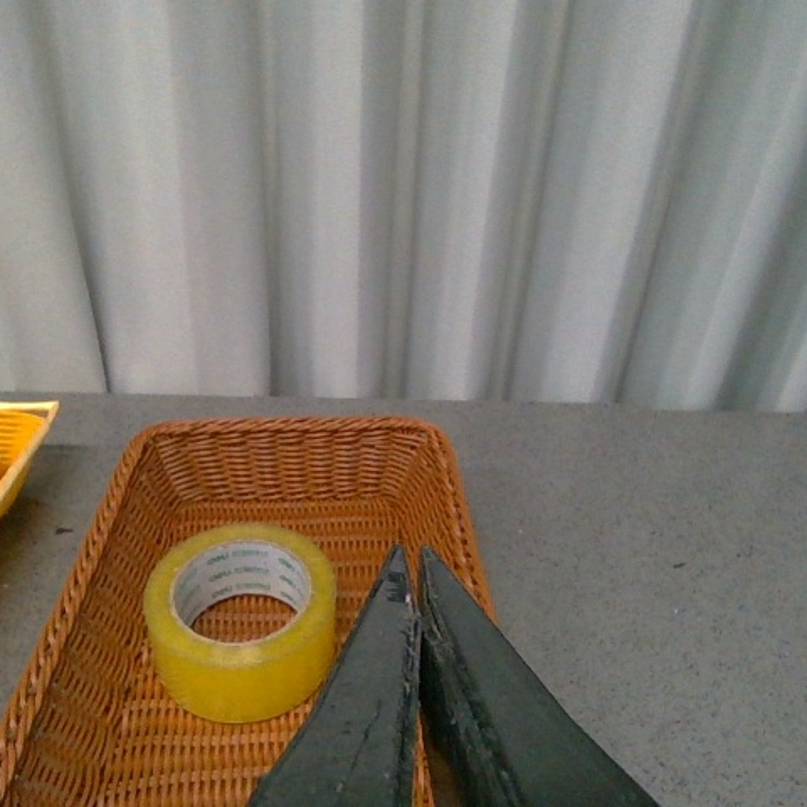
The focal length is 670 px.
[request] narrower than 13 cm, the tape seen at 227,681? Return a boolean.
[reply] True
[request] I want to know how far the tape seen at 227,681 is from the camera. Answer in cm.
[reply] 34
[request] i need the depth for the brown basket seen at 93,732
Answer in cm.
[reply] 35
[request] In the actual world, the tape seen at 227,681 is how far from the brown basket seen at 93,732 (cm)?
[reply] 8
